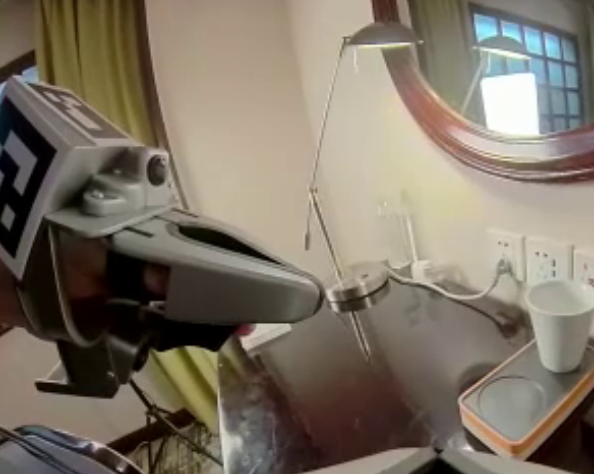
| sensor-to-tray at (x=523, y=397) distance (cm) | 23.6 |
| the cup at (x=562, y=324) depth estimate (cm) | 21.3 |
| depth margin the spot at (x=241, y=155) over the spot at (x=554, y=169) (cm) | 107.2 |
| closer: the spot at (x=249, y=322) or the spot at (x=324, y=416) | spot at (x=249, y=322) |
